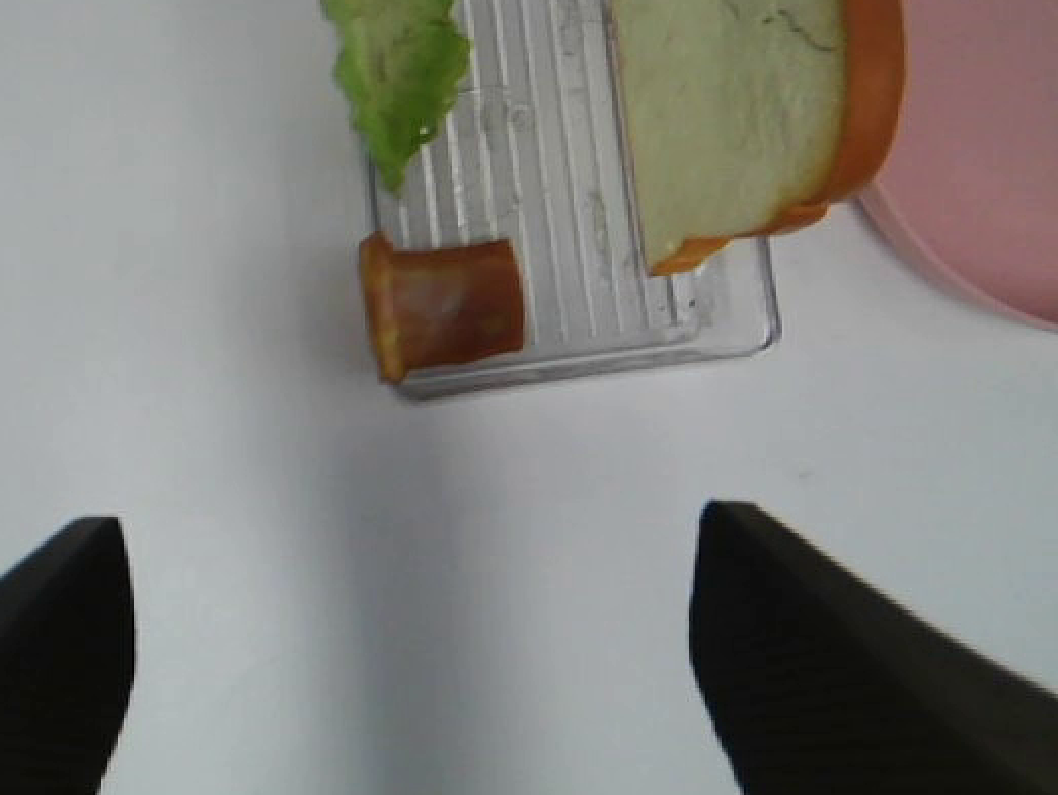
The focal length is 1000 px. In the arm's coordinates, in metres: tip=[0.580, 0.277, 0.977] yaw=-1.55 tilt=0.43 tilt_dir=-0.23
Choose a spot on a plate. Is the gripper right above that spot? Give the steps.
Plate: at (961, 197)
Going straight down, the gripper lands at: (314, 439)
Offset right in the image: about 0.250 m
Offset up in the image: about 0.098 m
Image right, in the arm's axes = (cos(yaw), sin(yaw)) = (cos(-1.55), sin(-1.55)) = (0.021, -1.000)
Image up, in the arm's axes = (-sin(yaw), cos(yaw)) = (1.000, 0.021)
Move = offset right * image right + offset up * image up = 0.250 * (0.021, -1.000) + 0.098 * (1.000, 0.021) = (0.103, -0.248) m
Target = tip + move = (0.580, 0.277) + (0.103, -0.248) = (0.683, 0.029) m
Length of the move = sqrt(0.103^2 + (-0.248)^2) = 0.269 m
Lined up (within 0.02 m)? 0.269 >= 0.02, so no
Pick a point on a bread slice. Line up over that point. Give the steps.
Bread slice: at (759, 27)
Going straight down, the gripper lands at: (314, 439)
Offset right in the image: about 0.120 m
Offset up in the image: about 0.127 m
Image right, in the arm's axes = (cos(yaw), sin(yaw)) = (cos(-1.55), sin(-1.55)) = (0.021, -1.000)
Image up, in the arm's axes = (-sin(yaw), cos(yaw)) = (1.000, 0.021)
Move = offset right * image right + offset up * image up = 0.120 * (0.021, -1.000) + 0.127 * (1.000, 0.021) = (0.130, -0.117) m
Target = tip + move = (0.580, 0.277) + (0.130, -0.117) = (0.710, 0.160) m
Length of the move = sqrt(0.130^2 + (-0.117)^2) = 0.175 m
Lined up to begin with (within 0.02 m)? 0.175 >= 0.02, so no
